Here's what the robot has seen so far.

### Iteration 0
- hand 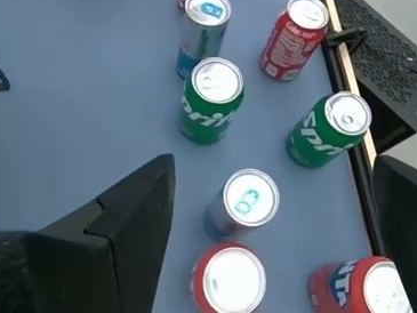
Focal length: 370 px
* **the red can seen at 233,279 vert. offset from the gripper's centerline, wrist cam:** down by 17.9cm
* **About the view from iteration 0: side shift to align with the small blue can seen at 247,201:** left by 0.7cm
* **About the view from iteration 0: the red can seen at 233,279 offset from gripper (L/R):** left by 1.8cm

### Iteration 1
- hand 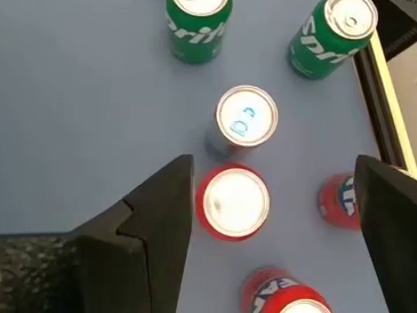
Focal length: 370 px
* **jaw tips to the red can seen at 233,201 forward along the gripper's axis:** 15.1cm
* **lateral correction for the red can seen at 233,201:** left

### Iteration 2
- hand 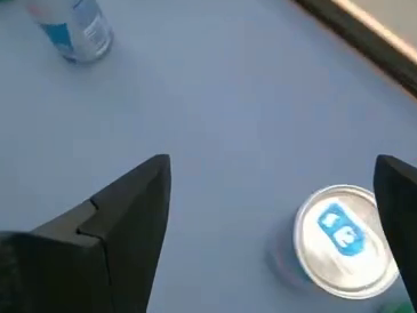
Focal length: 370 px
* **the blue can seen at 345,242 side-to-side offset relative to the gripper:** right by 3.8cm

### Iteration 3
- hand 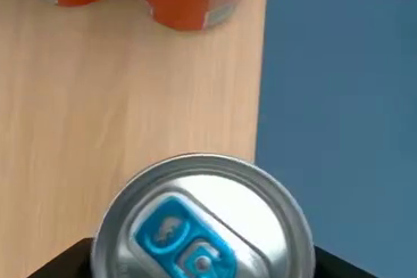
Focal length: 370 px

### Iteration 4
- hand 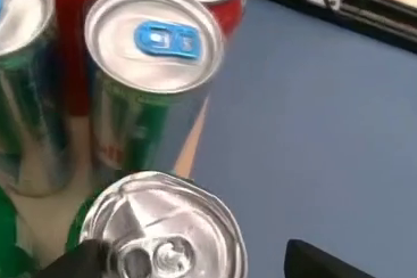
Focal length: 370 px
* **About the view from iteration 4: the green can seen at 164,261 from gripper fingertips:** 1.1cm
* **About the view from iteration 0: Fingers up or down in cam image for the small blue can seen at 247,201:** down
